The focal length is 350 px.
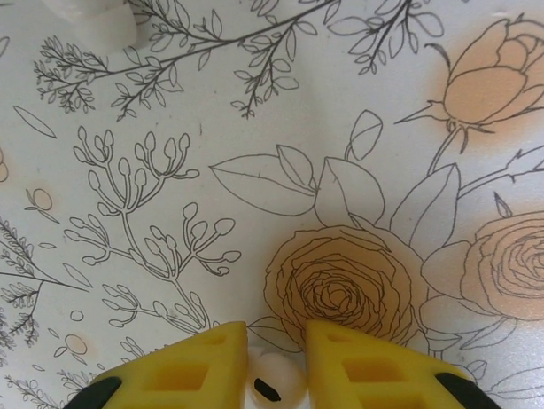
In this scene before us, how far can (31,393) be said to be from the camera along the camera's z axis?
14.1 centimetres

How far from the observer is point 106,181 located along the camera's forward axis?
93mm

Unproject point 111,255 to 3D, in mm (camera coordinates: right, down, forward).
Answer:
(-48, 15, 102)

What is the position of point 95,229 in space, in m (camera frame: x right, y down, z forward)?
(-0.052, 0.007, 0.100)

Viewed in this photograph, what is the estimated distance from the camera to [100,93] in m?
0.084

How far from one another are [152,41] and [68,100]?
29 mm

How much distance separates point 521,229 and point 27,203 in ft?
0.426

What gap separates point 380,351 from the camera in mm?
71

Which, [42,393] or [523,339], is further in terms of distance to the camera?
[42,393]

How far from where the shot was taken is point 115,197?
0.094 metres

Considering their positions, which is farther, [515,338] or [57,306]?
[57,306]

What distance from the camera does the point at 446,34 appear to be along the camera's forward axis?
61 mm

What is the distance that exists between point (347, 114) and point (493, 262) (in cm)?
4.4

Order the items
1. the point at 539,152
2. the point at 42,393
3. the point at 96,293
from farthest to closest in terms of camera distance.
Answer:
1. the point at 42,393
2. the point at 96,293
3. the point at 539,152

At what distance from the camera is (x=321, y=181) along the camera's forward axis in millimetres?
77

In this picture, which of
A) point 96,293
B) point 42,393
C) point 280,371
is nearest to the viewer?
point 280,371

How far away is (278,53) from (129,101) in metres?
0.038

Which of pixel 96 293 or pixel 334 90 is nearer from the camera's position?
pixel 334 90

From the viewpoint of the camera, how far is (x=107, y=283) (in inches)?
4.19

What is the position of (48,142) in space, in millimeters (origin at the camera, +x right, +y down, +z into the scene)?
(-61, -17, 94)

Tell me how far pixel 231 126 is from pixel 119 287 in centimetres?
6.4

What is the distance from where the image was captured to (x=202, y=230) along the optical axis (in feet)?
0.296

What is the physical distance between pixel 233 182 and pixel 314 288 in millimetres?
33
